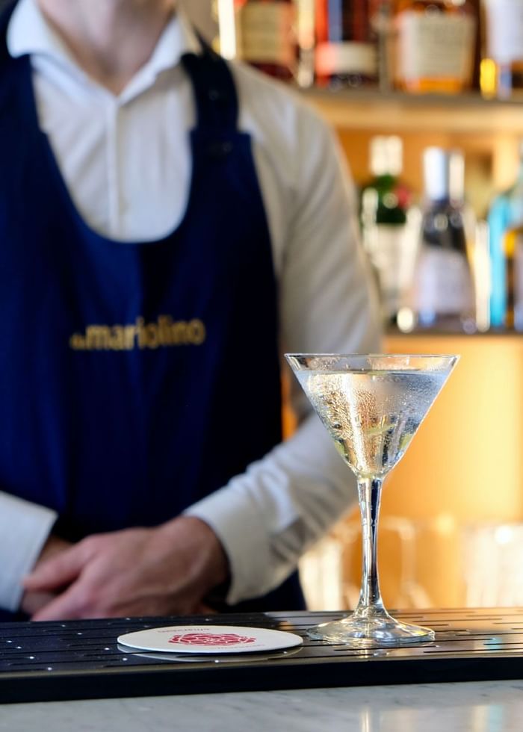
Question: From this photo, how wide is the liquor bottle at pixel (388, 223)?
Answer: ~68 millimetres

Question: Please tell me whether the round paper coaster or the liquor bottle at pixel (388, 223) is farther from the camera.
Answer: the liquor bottle

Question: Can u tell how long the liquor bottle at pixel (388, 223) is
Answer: ~227 millimetres

